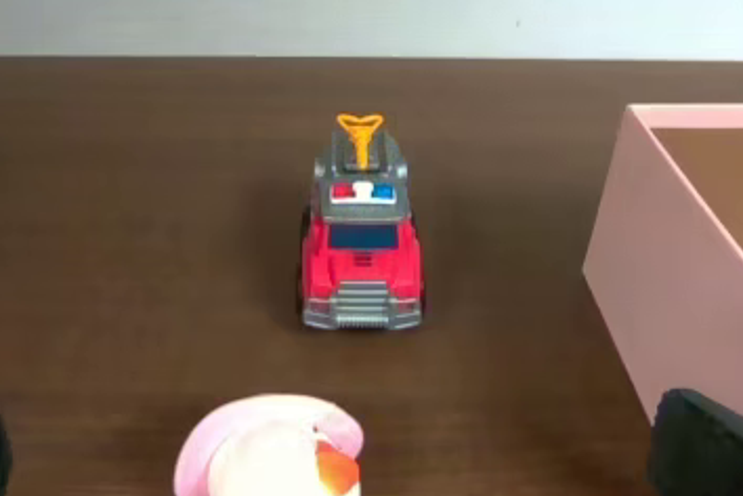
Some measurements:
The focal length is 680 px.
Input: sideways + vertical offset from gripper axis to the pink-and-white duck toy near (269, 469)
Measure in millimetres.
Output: Move the gripper 21 mm left and 114 mm down.
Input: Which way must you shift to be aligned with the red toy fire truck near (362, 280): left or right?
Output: Right!
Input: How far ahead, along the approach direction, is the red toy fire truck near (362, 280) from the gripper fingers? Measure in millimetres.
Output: That'd be 201 mm.
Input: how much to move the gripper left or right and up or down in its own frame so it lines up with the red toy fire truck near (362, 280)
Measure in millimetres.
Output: To line the gripper up with the red toy fire truck near (362, 280) in its own frame, it should move 13 mm right and 109 mm down.
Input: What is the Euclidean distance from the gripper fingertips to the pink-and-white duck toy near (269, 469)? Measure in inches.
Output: It's 5.9 in.
